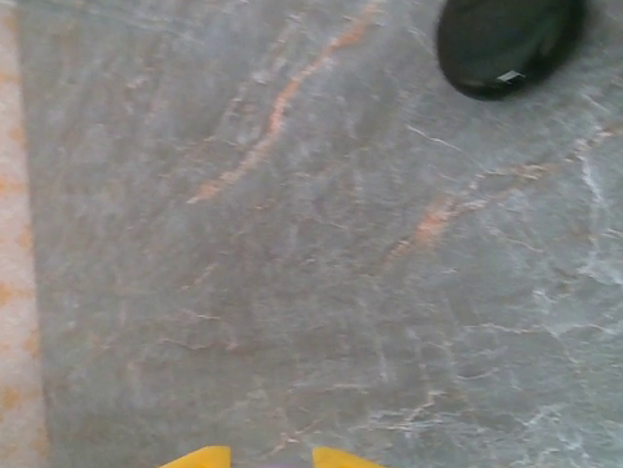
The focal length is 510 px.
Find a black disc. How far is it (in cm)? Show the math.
Pixel: (507, 30)
Opposite edges: (437, 37), (578, 37)
Span in pixels = 578 - 437 = 141 px
Actual span ~ 4.6 cm
Distance from the camera = focal length * actual span / span in pixels = 510 * 4.6 / 141 = 16.6 cm
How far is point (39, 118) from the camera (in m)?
0.564
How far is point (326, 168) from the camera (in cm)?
25.4
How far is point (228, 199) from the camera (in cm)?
31.6
